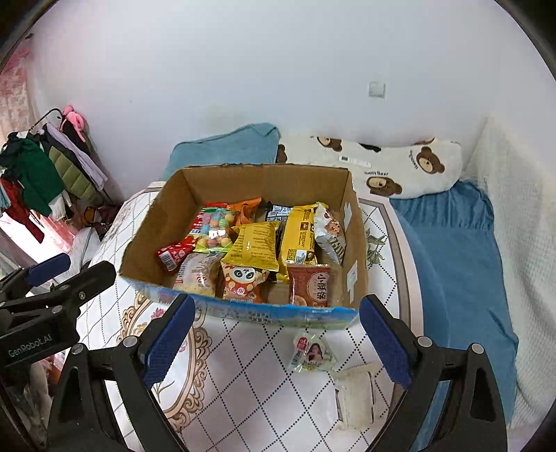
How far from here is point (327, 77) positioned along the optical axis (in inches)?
31.66

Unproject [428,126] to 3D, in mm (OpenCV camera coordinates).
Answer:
(822, -589, 839)

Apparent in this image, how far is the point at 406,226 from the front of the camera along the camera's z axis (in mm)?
431

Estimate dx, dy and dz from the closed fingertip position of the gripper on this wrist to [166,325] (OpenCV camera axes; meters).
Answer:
(-0.048, 0.002, -0.051)

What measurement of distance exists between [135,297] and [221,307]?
0.774 ft

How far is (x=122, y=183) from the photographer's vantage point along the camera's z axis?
5.288 feet

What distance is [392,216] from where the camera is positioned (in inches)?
17.29

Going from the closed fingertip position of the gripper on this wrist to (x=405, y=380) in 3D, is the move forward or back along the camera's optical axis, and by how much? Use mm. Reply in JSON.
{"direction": "back", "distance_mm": 74}

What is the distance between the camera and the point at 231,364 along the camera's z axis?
283 millimetres

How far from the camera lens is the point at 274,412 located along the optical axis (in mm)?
235

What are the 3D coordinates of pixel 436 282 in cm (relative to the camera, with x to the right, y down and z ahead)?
(31.1, 9.1, 32.5)

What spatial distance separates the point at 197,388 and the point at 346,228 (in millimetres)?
367

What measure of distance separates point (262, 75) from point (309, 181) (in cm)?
83.4

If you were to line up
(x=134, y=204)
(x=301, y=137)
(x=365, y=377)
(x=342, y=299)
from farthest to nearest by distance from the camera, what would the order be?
(x=301, y=137)
(x=134, y=204)
(x=342, y=299)
(x=365, y=377)

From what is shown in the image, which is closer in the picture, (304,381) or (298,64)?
(304,381)

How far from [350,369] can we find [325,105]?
3.595 ft

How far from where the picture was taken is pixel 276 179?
396mm

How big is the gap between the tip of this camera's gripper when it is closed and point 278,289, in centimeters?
22.2

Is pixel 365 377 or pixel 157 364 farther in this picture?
pixel 365 377

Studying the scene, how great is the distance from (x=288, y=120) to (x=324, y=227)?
36.12 inches

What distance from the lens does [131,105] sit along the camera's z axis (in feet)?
3.228

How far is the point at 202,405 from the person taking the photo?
24.5 centimetres

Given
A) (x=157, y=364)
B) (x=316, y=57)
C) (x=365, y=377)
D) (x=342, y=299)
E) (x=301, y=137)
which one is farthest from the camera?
(x=301, y=137)

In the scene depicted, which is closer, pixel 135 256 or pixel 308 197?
pixel 135 256

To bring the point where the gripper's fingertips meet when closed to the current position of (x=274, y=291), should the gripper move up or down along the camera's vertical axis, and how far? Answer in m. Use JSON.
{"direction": "down", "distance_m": 0.054}

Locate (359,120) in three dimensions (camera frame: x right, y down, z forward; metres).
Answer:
(0.433, -0.600, 0.954)

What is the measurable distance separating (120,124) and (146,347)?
5.615 ft
